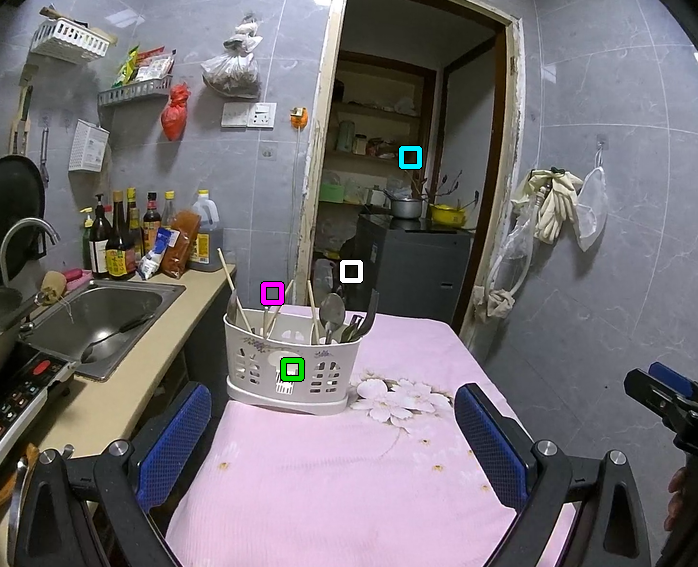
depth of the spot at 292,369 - 0.368 meters
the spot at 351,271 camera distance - 1.892 meters
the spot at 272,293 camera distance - 1.005 meters
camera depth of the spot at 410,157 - 2.118 meters
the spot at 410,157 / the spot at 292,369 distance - 2.132 meters
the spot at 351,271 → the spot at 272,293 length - 0.936 meters
